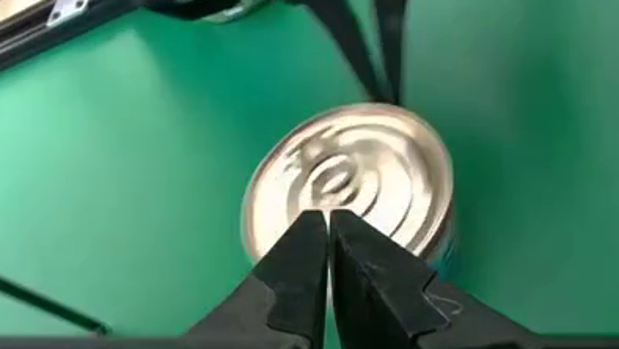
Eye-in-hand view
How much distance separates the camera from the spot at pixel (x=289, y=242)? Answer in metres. approximately 0.087 metres
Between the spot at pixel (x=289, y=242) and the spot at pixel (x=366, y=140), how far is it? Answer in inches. approximately 5.0 inches
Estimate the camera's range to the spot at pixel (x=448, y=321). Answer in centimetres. approximately 6.3 centimetres
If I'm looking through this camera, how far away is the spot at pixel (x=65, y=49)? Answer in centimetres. approximately 46.3 centimetres
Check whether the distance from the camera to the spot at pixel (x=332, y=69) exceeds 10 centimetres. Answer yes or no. yes
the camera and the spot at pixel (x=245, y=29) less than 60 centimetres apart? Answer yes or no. yes
